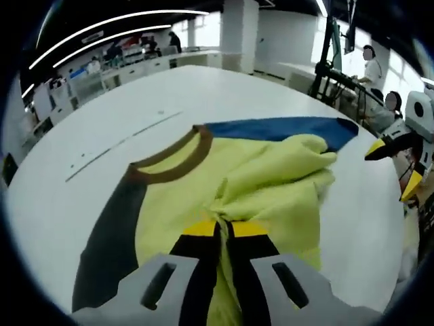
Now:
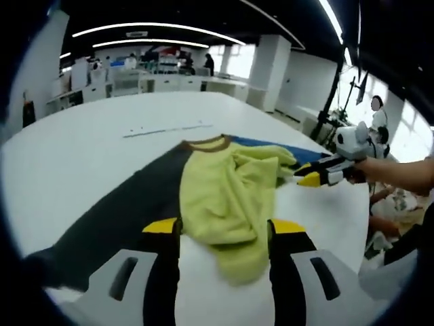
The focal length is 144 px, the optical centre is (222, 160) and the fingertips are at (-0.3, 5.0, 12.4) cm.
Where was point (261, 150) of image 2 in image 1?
[273, 154]
